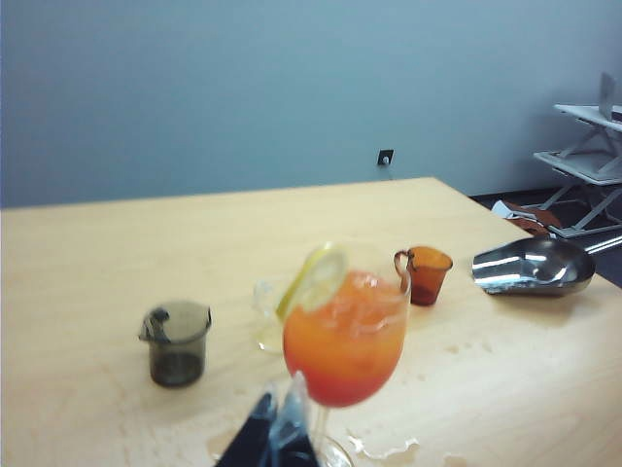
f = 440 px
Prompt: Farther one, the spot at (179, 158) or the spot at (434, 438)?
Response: The spot at (179, 158)

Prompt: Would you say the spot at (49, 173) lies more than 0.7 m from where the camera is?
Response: Yes

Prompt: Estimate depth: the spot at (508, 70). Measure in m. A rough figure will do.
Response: 2.5 m

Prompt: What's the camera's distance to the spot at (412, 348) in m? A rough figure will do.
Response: 0.5 m

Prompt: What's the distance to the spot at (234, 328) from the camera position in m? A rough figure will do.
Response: 0.5 m

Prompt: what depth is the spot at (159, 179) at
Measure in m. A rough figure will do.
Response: 1.8 m

